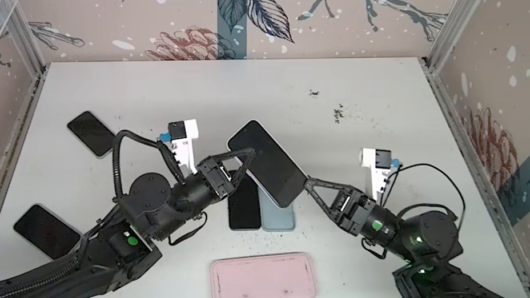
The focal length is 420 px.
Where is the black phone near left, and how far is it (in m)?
(43, 222), 0.924 m
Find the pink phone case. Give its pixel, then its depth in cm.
(279, 279), 80.8 cm
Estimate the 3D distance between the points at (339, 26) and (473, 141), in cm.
47.2
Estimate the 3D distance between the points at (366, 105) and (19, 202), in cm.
91.9
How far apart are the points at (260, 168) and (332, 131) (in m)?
0.46
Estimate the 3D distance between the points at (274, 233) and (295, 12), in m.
0.61
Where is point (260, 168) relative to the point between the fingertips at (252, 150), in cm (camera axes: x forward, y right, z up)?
0.5, 1.3, -3.0
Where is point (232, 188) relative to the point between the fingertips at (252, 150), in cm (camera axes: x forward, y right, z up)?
-4.9, -3.6, -5.2
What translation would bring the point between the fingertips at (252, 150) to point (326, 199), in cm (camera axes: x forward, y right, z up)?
1.2, 12.8, -8.4
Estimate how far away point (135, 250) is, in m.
0.59
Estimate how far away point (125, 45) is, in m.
1.25
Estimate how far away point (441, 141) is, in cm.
109.0
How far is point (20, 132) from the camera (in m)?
1.16
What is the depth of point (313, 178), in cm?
70.3
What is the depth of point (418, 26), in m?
1.21
